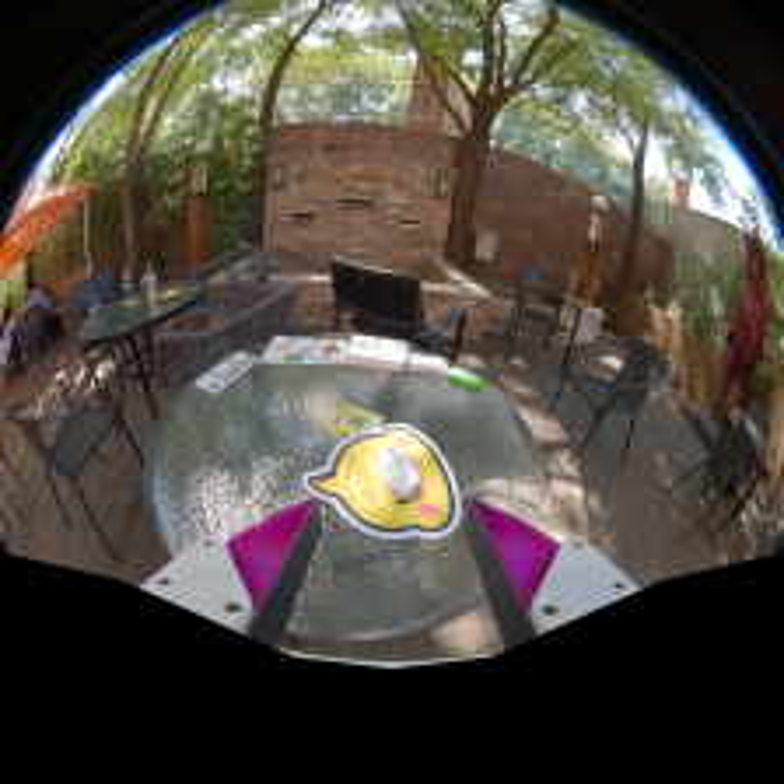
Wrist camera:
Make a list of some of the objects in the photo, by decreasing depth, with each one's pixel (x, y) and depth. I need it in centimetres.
- lamp post: [600, 211], 282.5 cm
- black metal chair: [544, 281], 258.1 cm
- lamp post: [197, 222], 256.4 cm
- black metal chair: [642, 369], 142.1 cm
- black metal chair: [383, 302], 126.6 cm
- black metal chair: [264, 313], 95.3 cm
- yellow mouse pad: [348, 481], 46.6 cm
- round glass table: [232, 460], 45.8 cm

